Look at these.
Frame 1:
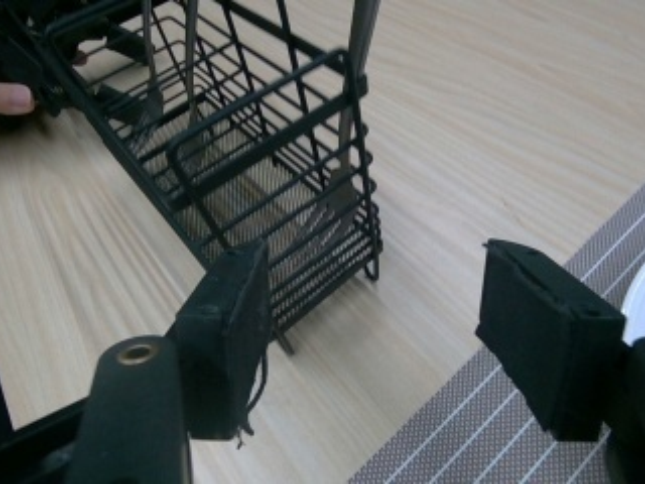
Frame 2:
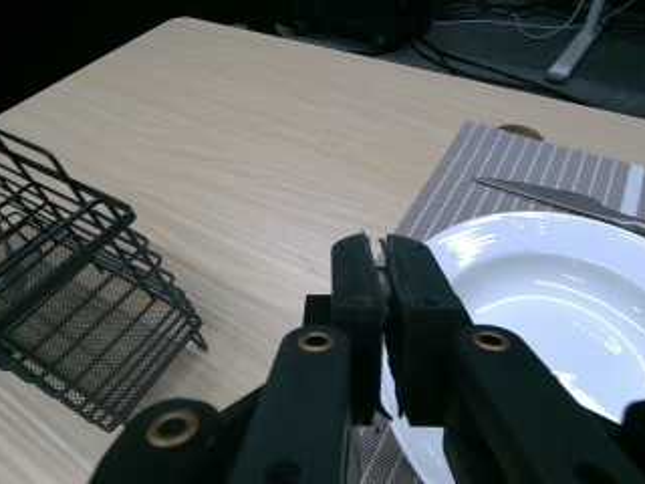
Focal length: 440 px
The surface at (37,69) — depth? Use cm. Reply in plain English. 110.7 cm, roughly.
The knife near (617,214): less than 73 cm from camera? Yes
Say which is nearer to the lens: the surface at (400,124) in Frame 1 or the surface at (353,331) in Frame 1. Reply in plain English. The surface at (353,331) in Frame 1 sits closer.
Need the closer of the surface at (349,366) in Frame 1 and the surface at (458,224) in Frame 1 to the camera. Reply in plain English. The surface at (349,366) in Frame 1 is the nearer one.
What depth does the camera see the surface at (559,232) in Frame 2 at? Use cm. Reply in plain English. Looks like 29.2 cm.
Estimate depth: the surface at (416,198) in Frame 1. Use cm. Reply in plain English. Close to 28.4 cm.
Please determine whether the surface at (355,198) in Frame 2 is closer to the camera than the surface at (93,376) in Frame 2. No
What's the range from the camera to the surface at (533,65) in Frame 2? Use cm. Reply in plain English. Maybe 161.4 cm.
